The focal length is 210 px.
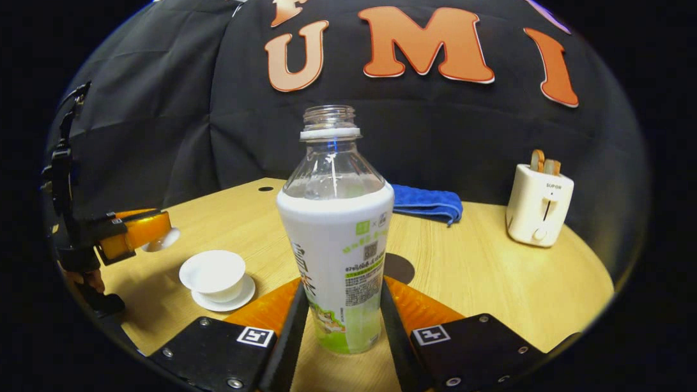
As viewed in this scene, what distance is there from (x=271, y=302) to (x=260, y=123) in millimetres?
778

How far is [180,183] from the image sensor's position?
70.2cm

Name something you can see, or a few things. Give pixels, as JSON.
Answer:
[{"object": "cream toaster", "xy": [538, 207]}, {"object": "teacup", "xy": [213, 273]}, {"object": "water bottle", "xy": [339, 236]}, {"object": "wooden table", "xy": [505, 274]}]

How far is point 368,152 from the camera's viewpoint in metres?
0.578

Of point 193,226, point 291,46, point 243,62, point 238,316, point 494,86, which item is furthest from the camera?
point 243,62

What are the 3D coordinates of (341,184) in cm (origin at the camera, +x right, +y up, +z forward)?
(-0.3, 0.5, 8.3)

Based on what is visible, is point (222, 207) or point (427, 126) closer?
point (427, 126)

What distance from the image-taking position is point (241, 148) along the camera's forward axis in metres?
0.791

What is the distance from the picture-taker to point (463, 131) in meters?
0.431

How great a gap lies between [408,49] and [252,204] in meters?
0.663

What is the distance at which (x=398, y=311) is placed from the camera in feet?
0.307

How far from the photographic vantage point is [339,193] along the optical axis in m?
0.081

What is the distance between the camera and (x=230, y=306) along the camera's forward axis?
18.3cm

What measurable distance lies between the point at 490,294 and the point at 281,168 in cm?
77.7

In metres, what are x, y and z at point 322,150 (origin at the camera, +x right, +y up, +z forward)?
(-0.012, 0.024, 0.090)

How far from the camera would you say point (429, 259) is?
1.015 feet

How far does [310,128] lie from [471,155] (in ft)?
1.646

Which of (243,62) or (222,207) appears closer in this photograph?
(222,207)
